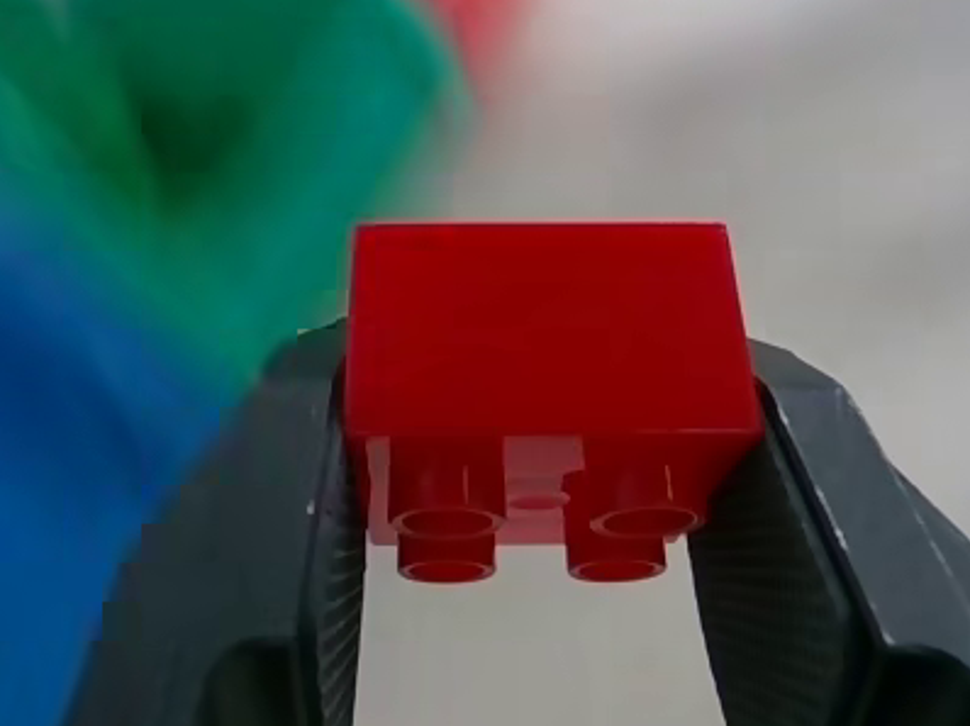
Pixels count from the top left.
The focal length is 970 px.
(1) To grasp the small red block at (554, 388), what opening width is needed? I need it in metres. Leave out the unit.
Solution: 0.032
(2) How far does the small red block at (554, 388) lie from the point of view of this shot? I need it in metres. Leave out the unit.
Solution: 0.077
